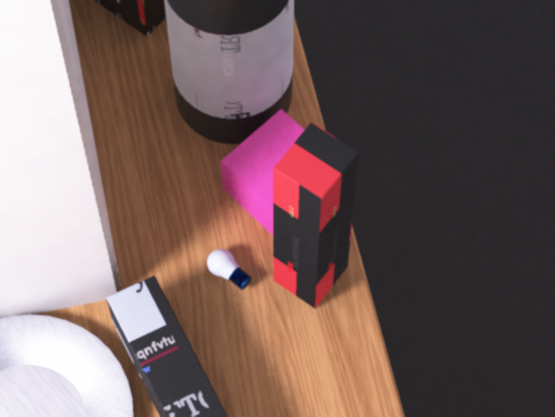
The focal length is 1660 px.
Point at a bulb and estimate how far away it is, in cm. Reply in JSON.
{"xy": [227, 268], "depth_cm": 117.1}
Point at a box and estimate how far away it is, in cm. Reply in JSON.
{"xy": [313, 214], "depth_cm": 103.8}
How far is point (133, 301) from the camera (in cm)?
112.9
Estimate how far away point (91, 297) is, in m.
1.17
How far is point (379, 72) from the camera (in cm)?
197.5
